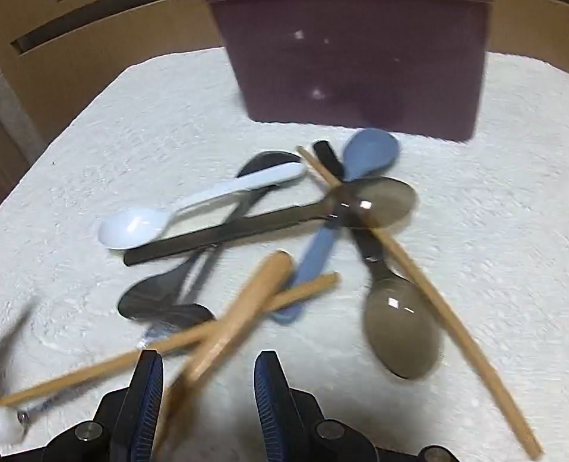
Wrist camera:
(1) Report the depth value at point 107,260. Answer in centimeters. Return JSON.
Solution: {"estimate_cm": 20.2}
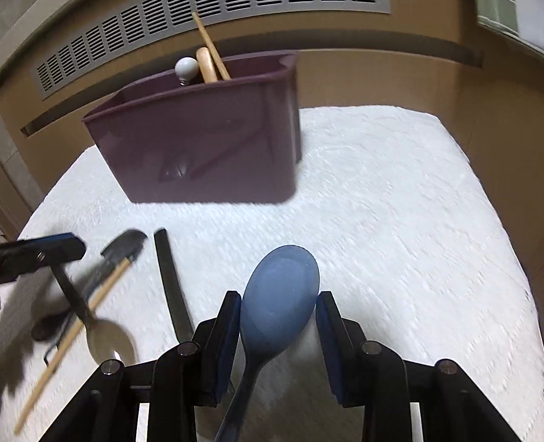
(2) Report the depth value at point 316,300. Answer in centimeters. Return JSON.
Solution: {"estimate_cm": 12.2}
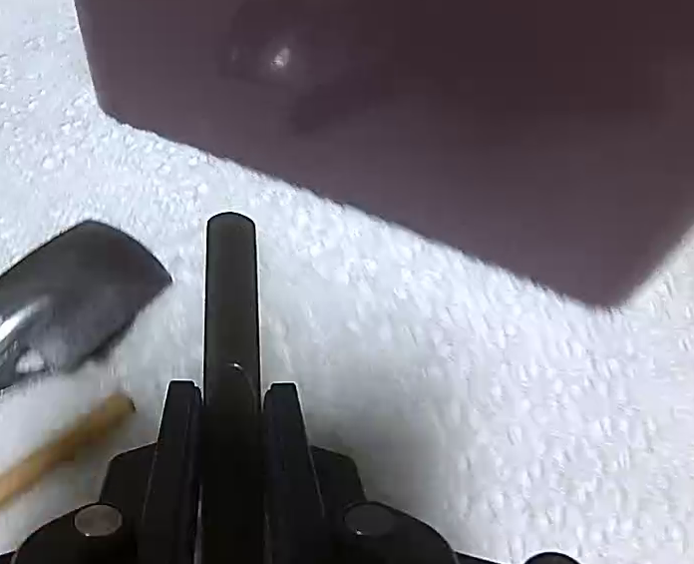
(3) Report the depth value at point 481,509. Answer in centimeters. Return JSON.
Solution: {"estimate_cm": 12.7}
